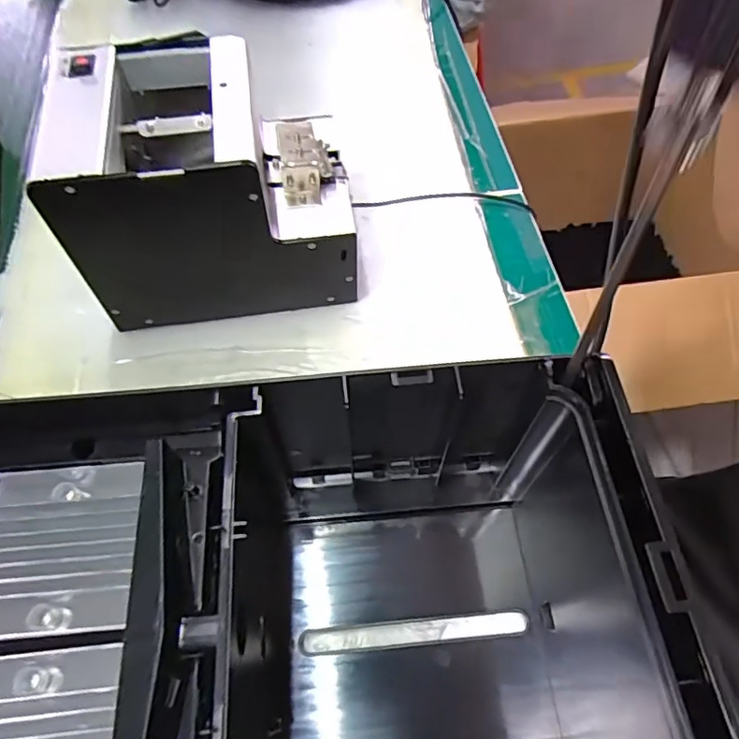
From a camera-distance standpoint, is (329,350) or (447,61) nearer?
(329,350)

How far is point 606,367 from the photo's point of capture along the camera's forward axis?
240mm

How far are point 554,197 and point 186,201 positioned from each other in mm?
1024

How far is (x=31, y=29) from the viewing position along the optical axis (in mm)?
661

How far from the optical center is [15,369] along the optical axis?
15.75 inches

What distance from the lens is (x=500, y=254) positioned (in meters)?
0.455

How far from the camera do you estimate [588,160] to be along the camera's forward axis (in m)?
1.098

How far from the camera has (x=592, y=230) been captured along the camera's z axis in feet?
4.160

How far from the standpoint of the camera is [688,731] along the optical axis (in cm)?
17.6

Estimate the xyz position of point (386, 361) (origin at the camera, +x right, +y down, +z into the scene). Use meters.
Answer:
(0.013, -0.006, 0.406)

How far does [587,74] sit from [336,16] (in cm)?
146.4

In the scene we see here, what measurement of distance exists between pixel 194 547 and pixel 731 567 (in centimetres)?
30.9

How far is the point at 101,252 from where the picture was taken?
342 millimetres

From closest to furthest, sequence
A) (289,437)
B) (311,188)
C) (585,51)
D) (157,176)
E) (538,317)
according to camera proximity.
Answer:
(157,176) → (289,437) → (311,188) → (538,317) → (585,51)

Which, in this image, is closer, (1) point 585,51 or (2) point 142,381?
(2) point 142,381

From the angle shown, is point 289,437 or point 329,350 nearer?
point 289,437

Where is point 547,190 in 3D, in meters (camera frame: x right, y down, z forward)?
(0.372, -0.374, 1.159)

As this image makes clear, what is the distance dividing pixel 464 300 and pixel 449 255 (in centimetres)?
4.7

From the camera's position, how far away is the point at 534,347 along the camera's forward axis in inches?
16.19

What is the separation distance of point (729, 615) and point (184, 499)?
31.6cm

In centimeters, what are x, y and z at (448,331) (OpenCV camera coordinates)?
(6.0, -2.9, 42.2)

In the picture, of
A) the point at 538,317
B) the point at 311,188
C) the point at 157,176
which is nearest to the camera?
the point at 157,176

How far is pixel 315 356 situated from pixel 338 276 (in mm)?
60
